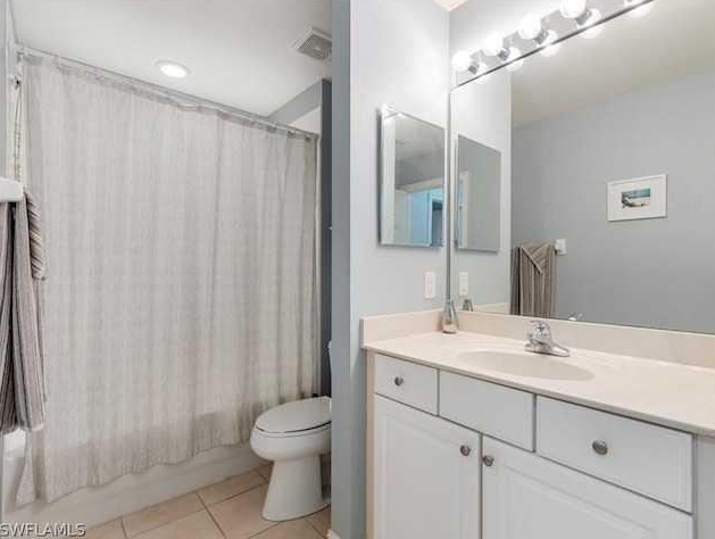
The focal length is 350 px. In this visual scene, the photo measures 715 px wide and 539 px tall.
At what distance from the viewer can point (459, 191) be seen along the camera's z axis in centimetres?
173

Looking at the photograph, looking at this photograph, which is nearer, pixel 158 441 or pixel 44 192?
pixel 44 192

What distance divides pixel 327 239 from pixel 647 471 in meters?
1.95

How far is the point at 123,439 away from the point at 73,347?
20.3 inches

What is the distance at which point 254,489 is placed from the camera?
194cm

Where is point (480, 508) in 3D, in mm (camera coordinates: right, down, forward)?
(354, 691, 1008)

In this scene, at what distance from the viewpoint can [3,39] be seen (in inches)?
48.1

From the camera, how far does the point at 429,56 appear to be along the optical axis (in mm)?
1683

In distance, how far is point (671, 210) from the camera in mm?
1127

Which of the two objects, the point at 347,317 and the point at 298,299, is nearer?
the point at 347,317

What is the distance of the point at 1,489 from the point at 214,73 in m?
2.29

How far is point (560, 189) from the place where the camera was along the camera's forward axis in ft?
4.56

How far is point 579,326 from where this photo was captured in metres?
1.31

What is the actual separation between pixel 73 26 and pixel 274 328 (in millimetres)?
1866

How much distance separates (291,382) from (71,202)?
4.97ft

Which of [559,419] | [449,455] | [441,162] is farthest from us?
[441,162]

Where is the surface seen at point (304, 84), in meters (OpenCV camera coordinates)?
(-0.36, -1.24, 2.33)

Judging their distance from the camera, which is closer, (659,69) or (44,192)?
(659,69)

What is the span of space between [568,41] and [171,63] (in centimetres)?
208

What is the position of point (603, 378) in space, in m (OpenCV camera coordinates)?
(0.69, 0.30, 0.97)

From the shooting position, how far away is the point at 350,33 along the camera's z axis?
1383 mm

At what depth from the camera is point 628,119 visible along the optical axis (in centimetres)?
121

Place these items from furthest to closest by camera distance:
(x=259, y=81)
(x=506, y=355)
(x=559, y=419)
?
(x=259, y=81) → (x=506, y=355) → (x=559, y=419)
